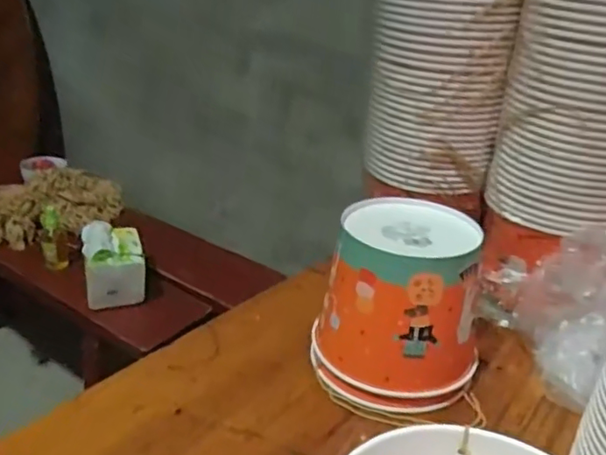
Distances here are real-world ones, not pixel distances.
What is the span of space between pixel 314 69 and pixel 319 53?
0.035 metres

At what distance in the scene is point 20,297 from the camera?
1629 mm

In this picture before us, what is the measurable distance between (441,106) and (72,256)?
2.611ft

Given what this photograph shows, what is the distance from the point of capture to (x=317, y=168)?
1.340 metres

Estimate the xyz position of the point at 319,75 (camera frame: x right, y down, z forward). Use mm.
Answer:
(36, -335, 1304)

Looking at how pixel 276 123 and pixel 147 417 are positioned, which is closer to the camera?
pixel 147 417

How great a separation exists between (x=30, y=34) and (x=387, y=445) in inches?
63.77

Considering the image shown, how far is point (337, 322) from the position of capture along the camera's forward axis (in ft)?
1.804

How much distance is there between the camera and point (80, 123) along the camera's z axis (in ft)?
5.846

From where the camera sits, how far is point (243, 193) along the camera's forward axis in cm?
133.6

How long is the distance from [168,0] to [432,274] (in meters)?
1.067

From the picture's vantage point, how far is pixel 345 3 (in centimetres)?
126.5

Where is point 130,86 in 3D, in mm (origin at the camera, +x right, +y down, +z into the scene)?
(-436, -357, 1491)

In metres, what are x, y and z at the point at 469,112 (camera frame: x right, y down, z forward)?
(0.181, -0.125, 0.642)

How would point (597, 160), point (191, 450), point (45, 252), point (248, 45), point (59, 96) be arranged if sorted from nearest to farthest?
point (191, 450)
point (597, 160)
point (45, 252)
point (248, 45)
point (59, 96)

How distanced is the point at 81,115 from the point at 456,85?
142.1 centimetres

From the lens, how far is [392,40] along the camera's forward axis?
2.126ft

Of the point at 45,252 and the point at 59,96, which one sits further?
the point at 59,96

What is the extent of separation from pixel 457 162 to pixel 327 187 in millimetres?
692

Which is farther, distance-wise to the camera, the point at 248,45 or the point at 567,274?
the point at 248,45

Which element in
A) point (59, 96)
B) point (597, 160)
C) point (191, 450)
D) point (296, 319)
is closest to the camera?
point (191, 450)

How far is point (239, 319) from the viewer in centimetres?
67.5

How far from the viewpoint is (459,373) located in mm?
554
